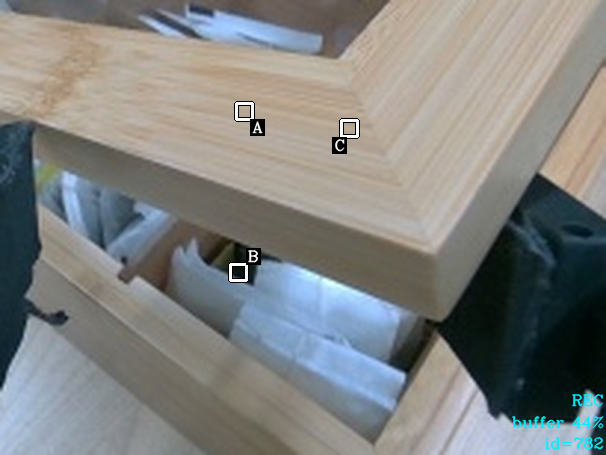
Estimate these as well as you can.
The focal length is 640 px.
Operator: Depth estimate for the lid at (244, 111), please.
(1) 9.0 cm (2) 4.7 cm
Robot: 1
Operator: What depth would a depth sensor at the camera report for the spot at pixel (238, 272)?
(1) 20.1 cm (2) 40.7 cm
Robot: 1
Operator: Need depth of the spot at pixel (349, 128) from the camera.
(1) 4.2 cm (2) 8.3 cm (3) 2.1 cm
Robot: 2
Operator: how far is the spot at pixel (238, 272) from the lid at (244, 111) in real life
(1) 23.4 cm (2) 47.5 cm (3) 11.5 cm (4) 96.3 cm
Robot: 3
